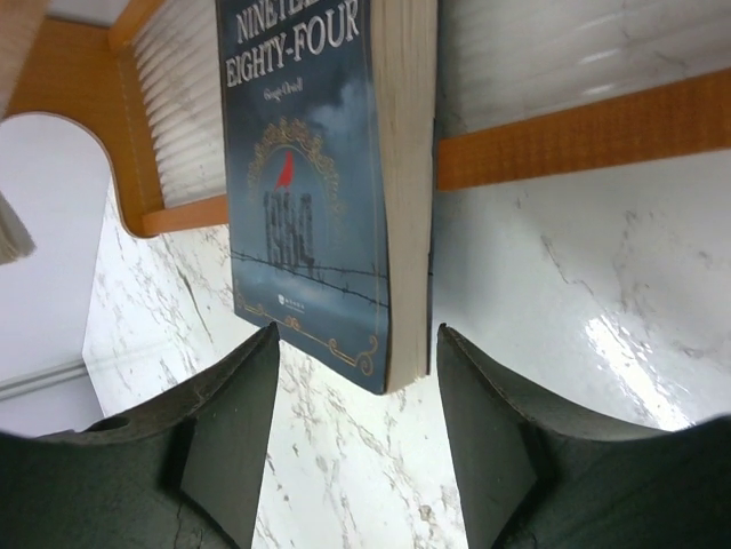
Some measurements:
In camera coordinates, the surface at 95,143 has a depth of 19.8 inches.
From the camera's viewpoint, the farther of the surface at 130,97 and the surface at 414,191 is the surface at 130,97.
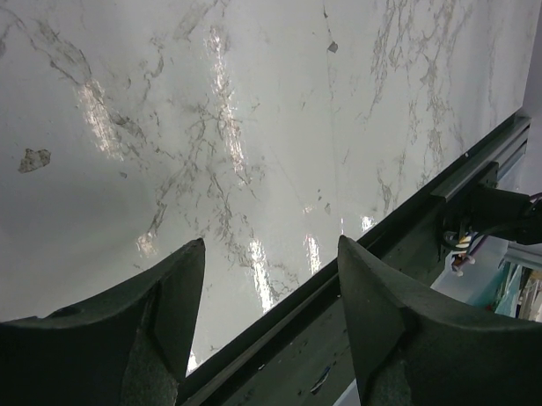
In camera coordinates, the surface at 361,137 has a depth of 10.2 inches.
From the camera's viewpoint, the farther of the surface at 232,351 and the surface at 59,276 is the surface at 232,351.
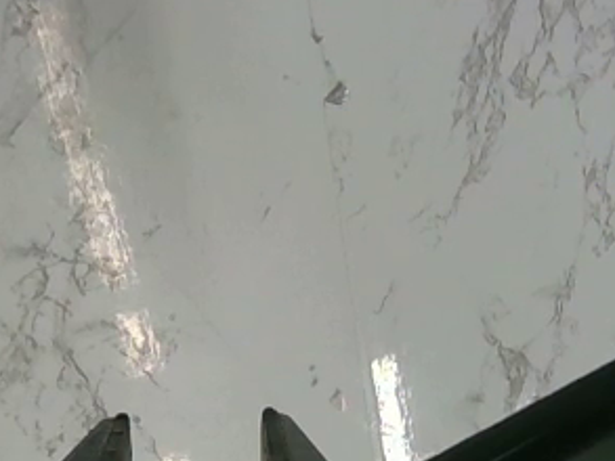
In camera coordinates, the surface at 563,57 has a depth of 12.2 inches.
